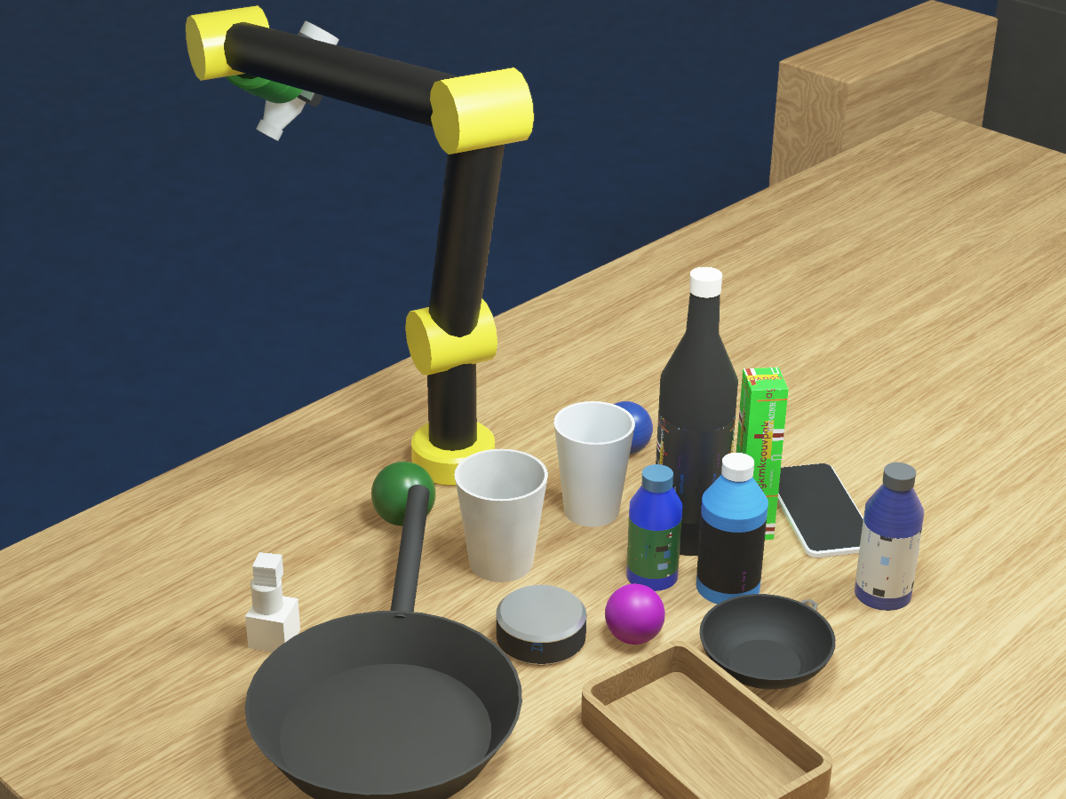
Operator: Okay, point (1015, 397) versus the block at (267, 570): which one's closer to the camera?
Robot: The block at (267, 570) is closer to the camera.
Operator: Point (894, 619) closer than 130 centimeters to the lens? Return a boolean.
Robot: false
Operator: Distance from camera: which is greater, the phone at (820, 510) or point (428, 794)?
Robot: The phone at (820, 510), I'd say.
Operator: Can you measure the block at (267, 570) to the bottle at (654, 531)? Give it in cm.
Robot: Straight line: 37 centimeters.
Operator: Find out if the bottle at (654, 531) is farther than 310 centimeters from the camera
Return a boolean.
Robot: false
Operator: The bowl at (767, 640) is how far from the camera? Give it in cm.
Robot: It's about 166 centimeters away.
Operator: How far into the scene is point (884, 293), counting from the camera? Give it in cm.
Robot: Around 227 centimeters.
